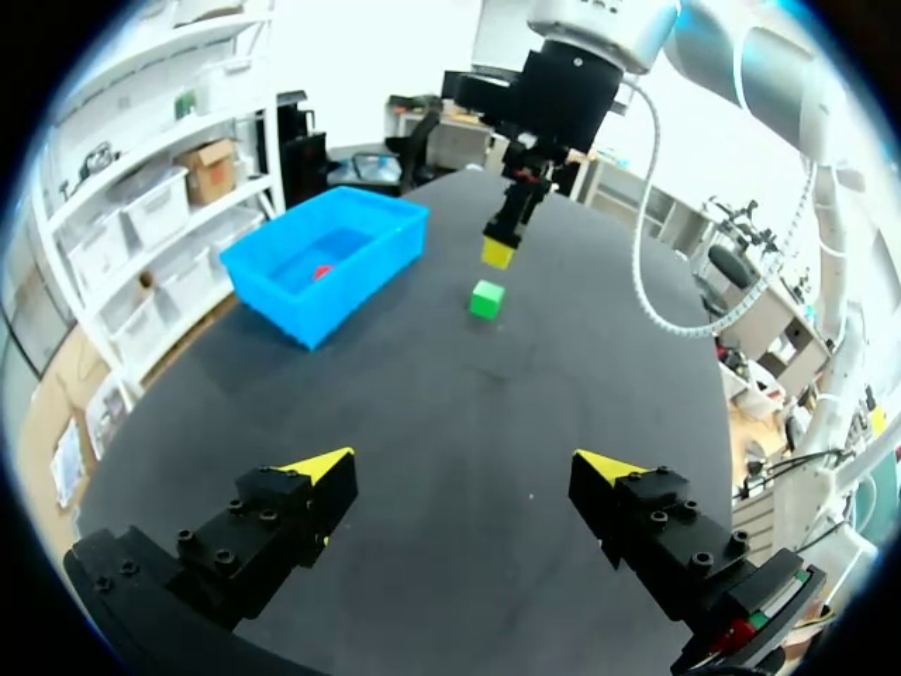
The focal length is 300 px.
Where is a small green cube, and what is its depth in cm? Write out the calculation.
Position in the image: (486, 302)
Opposite edges: (480, 317), (491, 284)
Size in the image = √((491 − 480)² + (317 − 284)²) = 35 px
True size ≈ 4.1 cm
Depth = focal length × true size ÷ size in the image = 300 × 4.1 ÷ 35 = 35.1 cm
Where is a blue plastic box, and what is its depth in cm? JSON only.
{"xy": [363, 233], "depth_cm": 42.2}
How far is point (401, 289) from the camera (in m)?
0.36
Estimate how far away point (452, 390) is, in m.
0.27
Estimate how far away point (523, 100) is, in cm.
14.2
